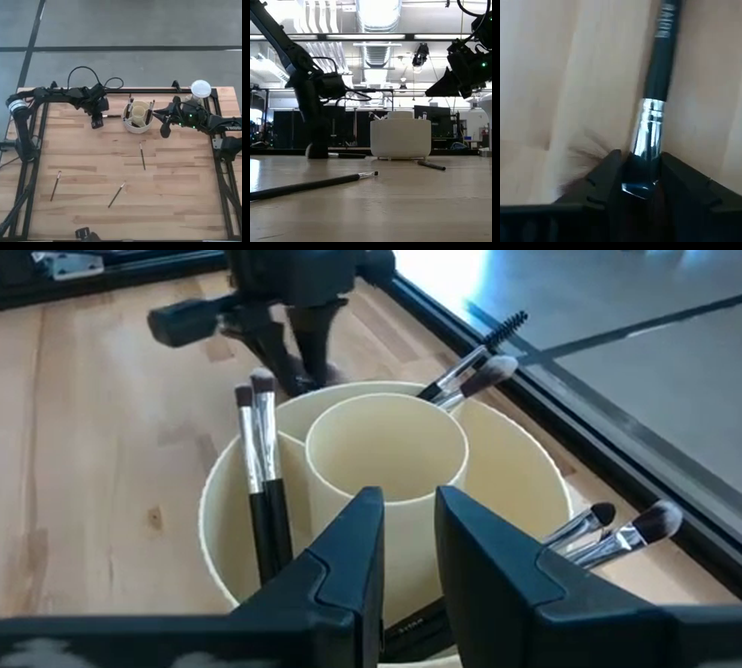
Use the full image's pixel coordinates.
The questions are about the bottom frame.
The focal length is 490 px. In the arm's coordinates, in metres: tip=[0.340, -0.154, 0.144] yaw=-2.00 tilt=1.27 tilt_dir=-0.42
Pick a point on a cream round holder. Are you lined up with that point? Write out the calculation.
Cream round holder: pixel (374, 447)
Spot straight below the gripper: (411, 666)
Error right in the image ≈ -0.011 m
Error up in the image ≈ 0.097 m
Image right, in the arm's axes = (cos(yaw), sin(yaw)) = (cos(-2.00), sin(-2.00)) = (-0.416, -0.909)
Image up, in the arm's axes = (-sin(yaw), cos(yaw)) = (0.909, -0.416)
Move = error right × image right + error up × image up = -0.011 × (-0.416, -0.909) + 0.097 × (0.909, -0.416) = (0.093, -0.030) m
New position = tip + move = (0.340, -0.154) + (0.093, -0.030) = (0.433, -0.184) m
Length of the move = √(0.093² + (-0.030)²) = 0.098 m
Lined up (within 0.02 m)? 0.098 ≥ 0.02, so no
